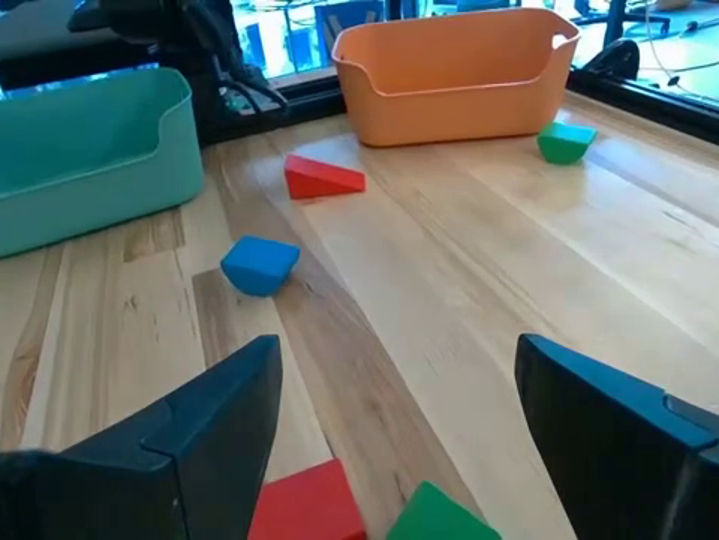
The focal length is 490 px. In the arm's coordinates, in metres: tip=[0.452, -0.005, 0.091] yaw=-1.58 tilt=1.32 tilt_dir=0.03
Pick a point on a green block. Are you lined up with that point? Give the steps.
Green block: at (447, 515)
Going straight down, the gripper lands at: (422, 527)
Offset right in the picture ≈ 0.009 m
Offset up in the picture ≈ 0.004 m
Picture right, in the arm's axes = (cos(yaw), sin(yaw)) = (cos(-1.58), sin(-1.58)) = (-0.009, -1.000)
Picture up, in the arm's axes = (-sin(yaw), cos(yaw)) = (1.000, -0.009)
Move = offset right × picture right + offset up × picture up = 0.009 × (-0.009, -1.000) + 0.004 × (1.000, -0.009) = (0.004, -0.009) m
Goal = tip + move = (0.452, -0.005) + (0.004, -0.009) = (0.456, -0.014) m
Length of the move = √(0.004² + (-0.009)²) = 0.010 m
Lined up (within 0.02 m)? 0.010 < 0.02, so yes
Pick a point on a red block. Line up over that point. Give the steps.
Red block: at (312, 497)
Going straight down, the gripper lands at: (422, 527)
Offset right in the picture ≈ -0.037 m
Offset up in the picture ≈ 0.015 m
Picture right, in the arm's axes = (cos(yaw), sin(yaw)) = (cos(-1.58), sin(-1.58)) = (-0.009, -1.000)
Picture up, in the arm's axes = (-sin(yaw), cos(yaw)) = (1.000, -0.009)
Move = offset right × picture right + offset up × picture up = -0.037 × (-0.009, -1.000) + 0.015 × (1.000, -0.009) = (0.015, 0.037) m
Goal = tip + move = (0.452, -0.005) + (0.015, 0.037) = (0.467, 0.032) m
Length of the move = √(0.015² + 0.037²) = 0.040 m
Lined up before moving (within 0.02 m)? 0.040 ≥ 0.02, so no
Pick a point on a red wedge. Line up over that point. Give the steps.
Red wedge: at (318, 177)
Going straight down, the gripper lands at: (422, 527)
Offset right in the picture ≈ -0.051 m
Offset up in the picture ≈ 0.266 m
Picture right, in the arm's axes = (cos(yaw), sin(yaw)) = (cos(-1.58), sin(-1.58)) = (-0.009, -1.000)
Picture up, in the arm's axes = (-sin(yaw), cos(yaw)) = (1.000, -0.009)
Move = offset right × picture right + offset up × picture up = -0.051 × (-0.009, -1.000) + 0.266 × (1.000, -0.009) = (0.266, 0.049) m
Goal = tip + move = (0.452, -0.005) + (0.266, 0.049) = (0.718, 0.044) m
Length of the move = √(0.266² + 0.049²) = 0.270 m
Lined up before moving (within 0.02 m)? 0.270 ≥ 0.02, so no
